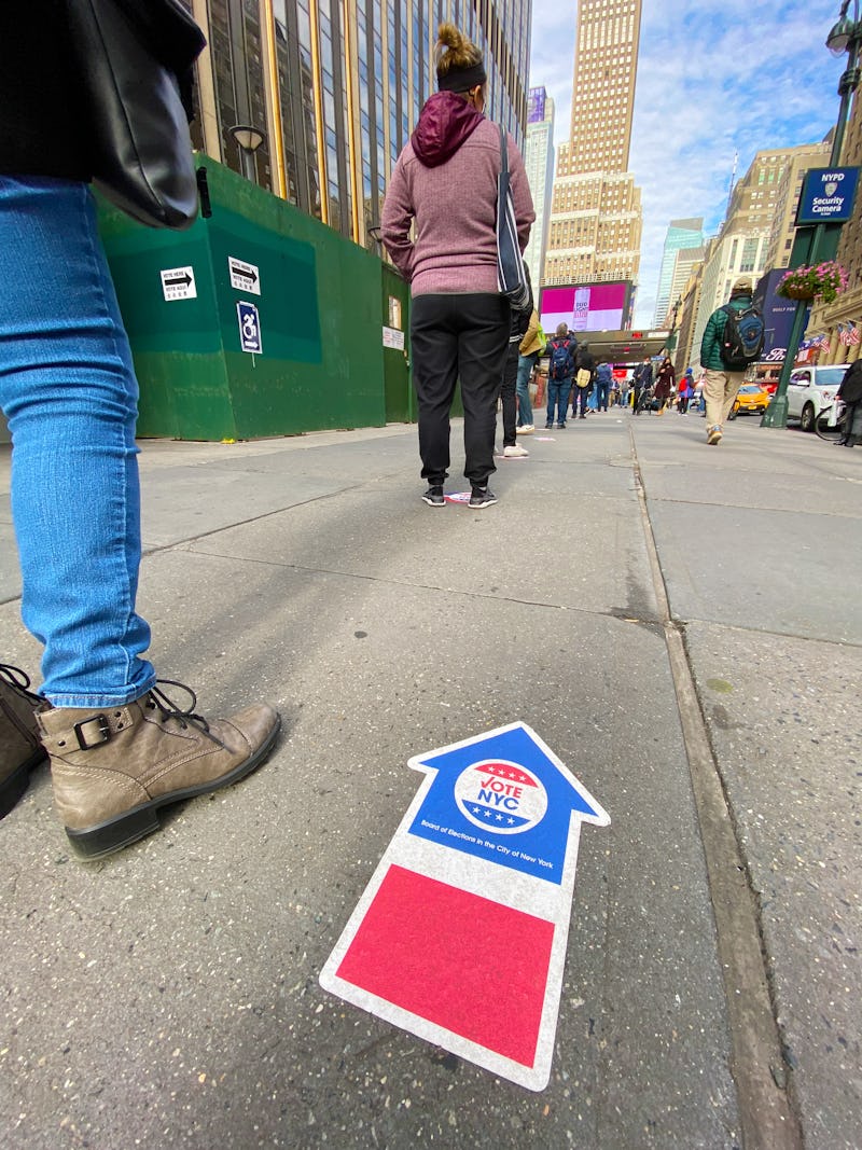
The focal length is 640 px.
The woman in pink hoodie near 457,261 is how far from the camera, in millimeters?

About 1946 millimeters from the camera.

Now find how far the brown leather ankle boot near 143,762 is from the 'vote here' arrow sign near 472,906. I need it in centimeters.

Looks like 42 centimeters.

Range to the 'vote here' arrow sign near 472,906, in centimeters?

The 'vote here' arrow sign near 472,906 sits about 69 centimeters away.

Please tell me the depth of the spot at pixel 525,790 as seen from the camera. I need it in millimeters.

Looks like 821 millimeters.

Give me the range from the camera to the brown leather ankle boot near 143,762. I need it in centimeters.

The camera is 77 centimeters from the brown leather ankle boot near 143,762.

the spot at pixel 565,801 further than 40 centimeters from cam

yes

